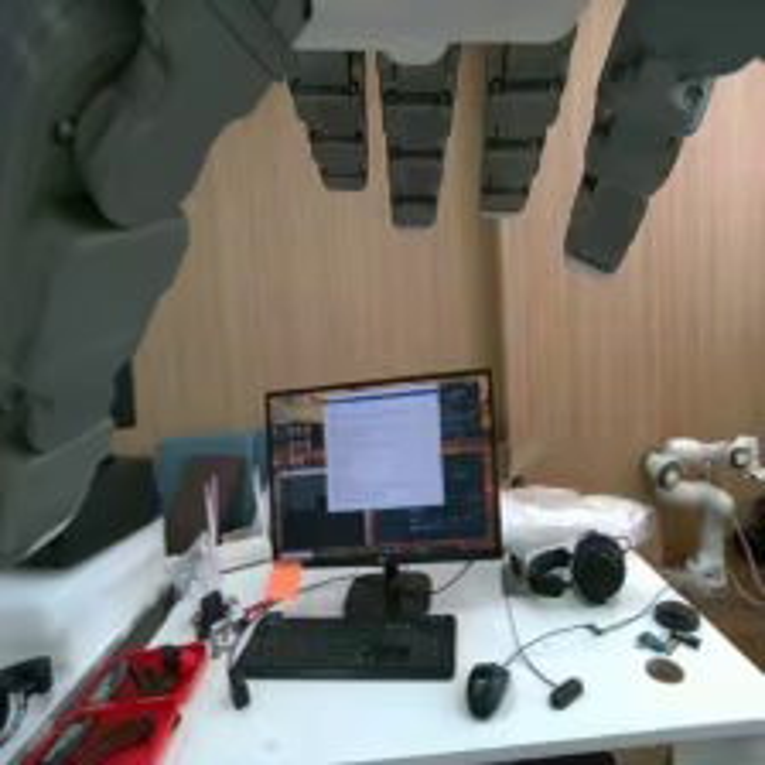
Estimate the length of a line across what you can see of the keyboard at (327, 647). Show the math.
Real span ~ 42.1 cm
Edge pixels: (247, 647), (452, 647)
Span in the image = 452 - 247 = 205 px
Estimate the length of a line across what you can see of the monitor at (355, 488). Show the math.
Real span ~ 52.5 cm
Edge pixels: (272, 493), (497, 481)
Span in the image = sqrt((497 - 272)**2 + (493 - 481)**2) = 225 px
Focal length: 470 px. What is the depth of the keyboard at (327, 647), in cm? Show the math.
Depth = focal length * real span / span in the image = 470 * 42.1 / 205 = 96.5 cm
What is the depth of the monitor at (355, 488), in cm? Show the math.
Depth = focal length * real span / span in the image = 470 * 52.5 / 225 = 109.7 cm
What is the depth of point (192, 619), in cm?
110.2
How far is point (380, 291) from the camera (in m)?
2.688
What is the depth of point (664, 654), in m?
0.837
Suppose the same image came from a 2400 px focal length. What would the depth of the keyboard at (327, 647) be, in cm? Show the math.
Depth = focal length * real span / span in the image = 2400 * 42.1 / 205 = 492.9 cm
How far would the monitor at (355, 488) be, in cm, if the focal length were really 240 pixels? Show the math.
Depth = focal length * real span / span in the image = 240 * 52.5 / 225 = 56.0 cm
